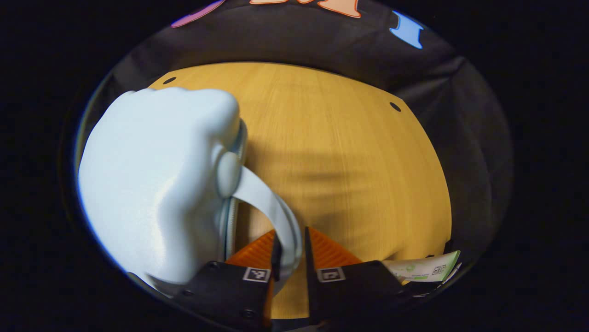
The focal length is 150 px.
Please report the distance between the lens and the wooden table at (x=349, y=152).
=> 25.1 centimetres.
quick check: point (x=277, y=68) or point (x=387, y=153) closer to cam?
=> Point (x=387, y=153).
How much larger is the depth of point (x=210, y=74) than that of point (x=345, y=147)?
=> 5.9 centimetres.
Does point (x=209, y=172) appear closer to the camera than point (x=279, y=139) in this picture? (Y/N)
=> Y.
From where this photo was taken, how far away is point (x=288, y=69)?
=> 37.6 centimetres.
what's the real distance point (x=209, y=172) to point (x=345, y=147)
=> 23.2 centimetres.
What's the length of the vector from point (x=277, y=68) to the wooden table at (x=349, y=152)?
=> 38.8 centimetres.
